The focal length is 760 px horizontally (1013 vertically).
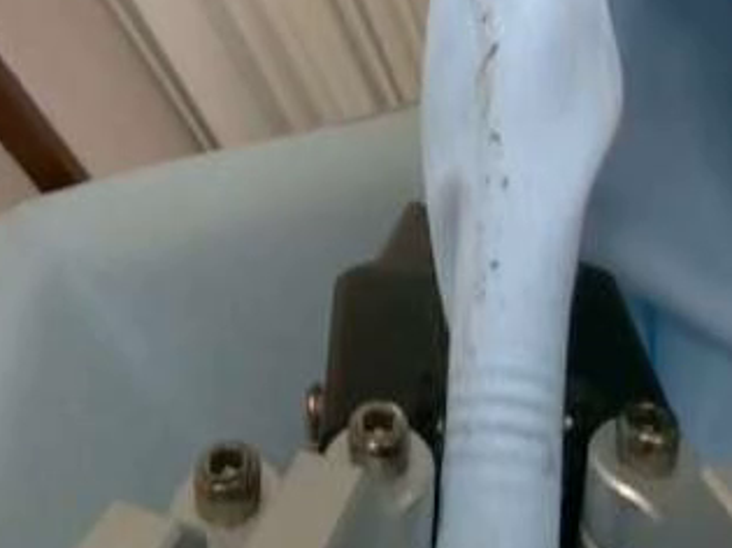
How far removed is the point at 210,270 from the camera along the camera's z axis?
2.329 feet

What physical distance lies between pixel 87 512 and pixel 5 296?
0.528 feet

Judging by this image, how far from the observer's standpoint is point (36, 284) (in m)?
0.672

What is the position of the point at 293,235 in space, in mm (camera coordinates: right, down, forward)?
(-66, -27, 703)

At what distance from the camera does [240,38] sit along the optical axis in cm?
118.4

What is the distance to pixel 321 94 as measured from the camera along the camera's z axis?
1.260 meters

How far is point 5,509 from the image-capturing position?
1.844 ft

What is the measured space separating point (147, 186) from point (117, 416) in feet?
0.534

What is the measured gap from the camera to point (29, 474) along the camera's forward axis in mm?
587

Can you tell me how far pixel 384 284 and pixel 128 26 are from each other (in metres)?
1.107

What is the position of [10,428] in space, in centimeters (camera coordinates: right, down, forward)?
(-27.6, 9.0, 59.1)

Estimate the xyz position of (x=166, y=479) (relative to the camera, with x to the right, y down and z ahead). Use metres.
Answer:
(-0.189, 0.146, 0.721)

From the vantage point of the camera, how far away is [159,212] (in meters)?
0.707

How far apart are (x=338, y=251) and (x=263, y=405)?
0.529ft

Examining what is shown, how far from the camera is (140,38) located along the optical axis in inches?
45.44

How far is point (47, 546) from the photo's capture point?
1.894 ft

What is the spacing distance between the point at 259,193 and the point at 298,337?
4.63 inches
